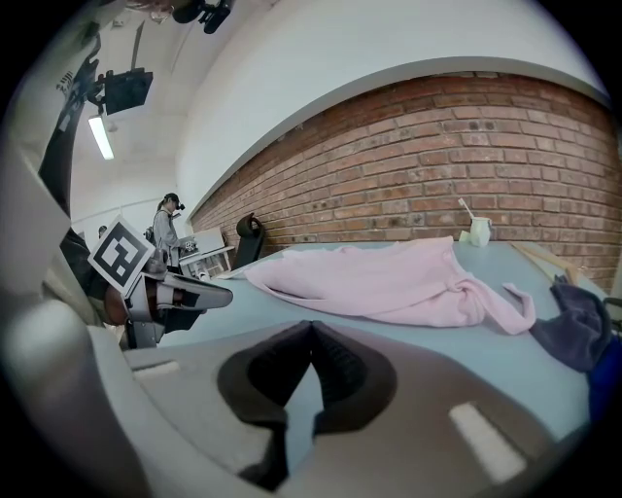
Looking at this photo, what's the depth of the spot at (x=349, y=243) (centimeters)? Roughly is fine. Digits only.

71

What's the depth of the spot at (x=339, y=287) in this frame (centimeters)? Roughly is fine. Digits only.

23

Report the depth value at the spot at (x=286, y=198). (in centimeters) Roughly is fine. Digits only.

90

